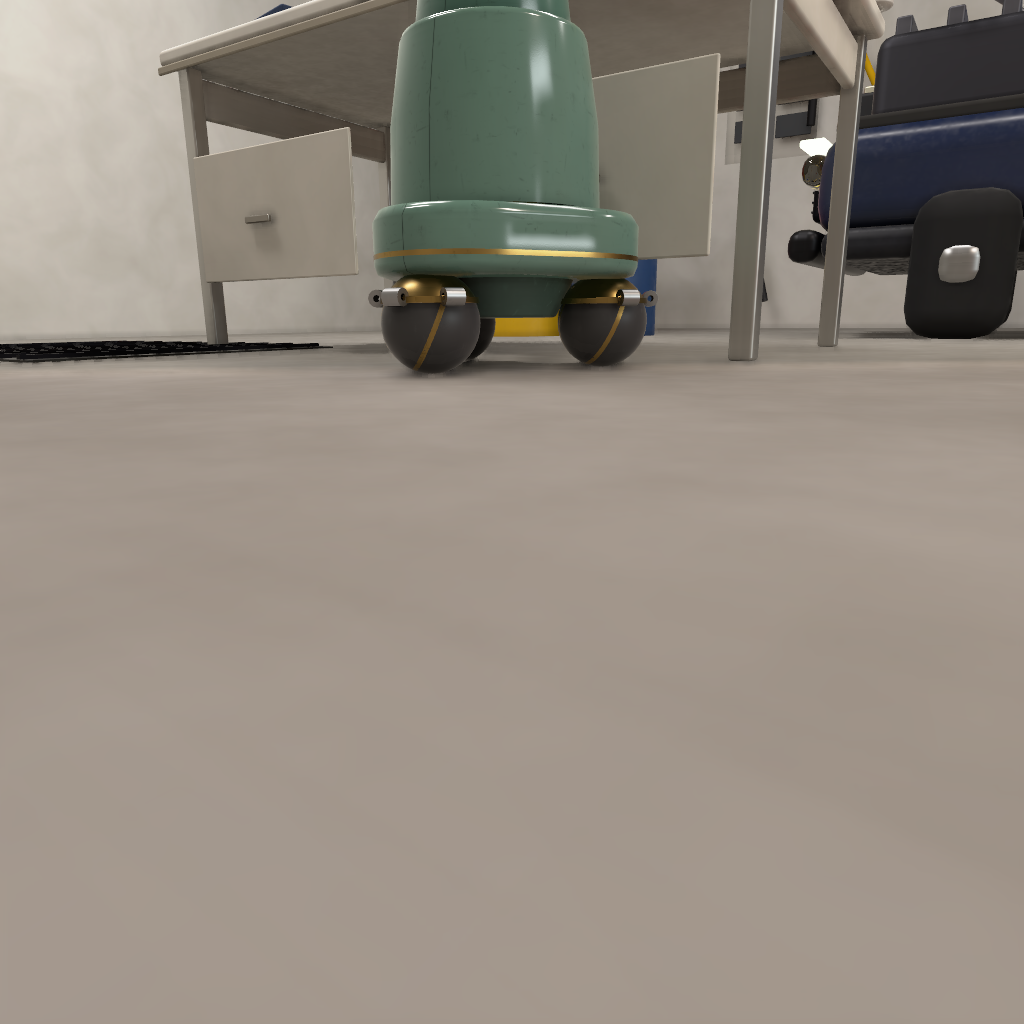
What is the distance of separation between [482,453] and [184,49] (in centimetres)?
224.3

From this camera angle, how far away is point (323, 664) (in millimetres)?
191

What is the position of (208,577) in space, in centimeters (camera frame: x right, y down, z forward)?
(-10.4, 2.3, 25.7)

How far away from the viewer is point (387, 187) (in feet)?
9.522

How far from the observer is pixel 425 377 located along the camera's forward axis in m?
1.144

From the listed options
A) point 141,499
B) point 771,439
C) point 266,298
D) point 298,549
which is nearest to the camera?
point 298,549

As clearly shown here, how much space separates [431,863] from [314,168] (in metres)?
2.102

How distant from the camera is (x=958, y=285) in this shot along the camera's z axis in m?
2.648

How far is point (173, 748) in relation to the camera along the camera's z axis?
154 mm

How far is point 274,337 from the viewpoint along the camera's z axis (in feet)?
13.529

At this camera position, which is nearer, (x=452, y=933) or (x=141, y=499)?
(x=452, y=933)

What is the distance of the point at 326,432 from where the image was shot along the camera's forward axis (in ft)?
1.930

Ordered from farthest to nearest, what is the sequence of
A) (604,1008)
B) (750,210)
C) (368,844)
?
(750,210)
(368,844)
(604,1008)

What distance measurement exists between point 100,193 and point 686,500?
5148mm

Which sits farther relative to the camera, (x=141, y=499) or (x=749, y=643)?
(x=141, y=499)

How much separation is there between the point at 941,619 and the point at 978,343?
2.540 m

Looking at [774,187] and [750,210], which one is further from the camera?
[774,187]

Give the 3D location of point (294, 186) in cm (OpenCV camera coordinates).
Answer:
(-57.7, -86.4, 198.3)

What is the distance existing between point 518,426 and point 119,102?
16.695ft

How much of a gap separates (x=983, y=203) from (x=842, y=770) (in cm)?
308.8

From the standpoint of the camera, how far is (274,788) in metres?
0.140

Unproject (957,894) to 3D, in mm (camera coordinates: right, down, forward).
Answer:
(67, 58, 113)

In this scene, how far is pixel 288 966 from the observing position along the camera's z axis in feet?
0.333
